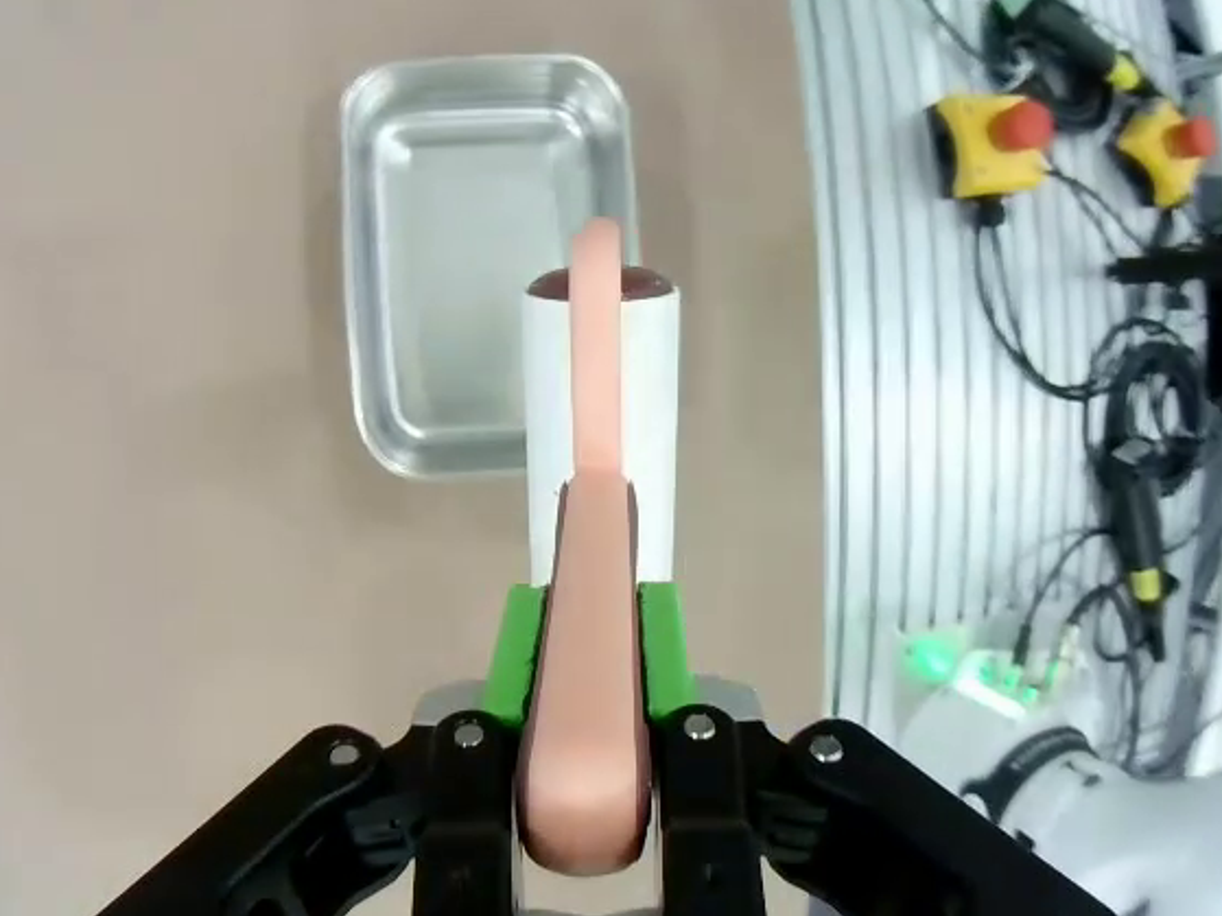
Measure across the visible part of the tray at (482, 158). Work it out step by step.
Physical span ≈ 18.6 cm
Edges: (483, 58), (499, 474)
Span in the image = sqrt((499 - 483)^2 + (474 - 58)^2) = 416 px
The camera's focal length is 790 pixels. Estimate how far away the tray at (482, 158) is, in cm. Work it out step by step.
Depth = focal length * physical span / span in the image = 790 * 18.6 / 416 = 35.3 cm
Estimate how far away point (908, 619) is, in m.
0.62
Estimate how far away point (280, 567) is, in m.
0.39
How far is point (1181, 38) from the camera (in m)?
0.62
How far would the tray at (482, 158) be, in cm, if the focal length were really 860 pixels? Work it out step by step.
Depth = focal length * physical span / span in the image = 860 * 18.6 / 416 = 38.5 cm
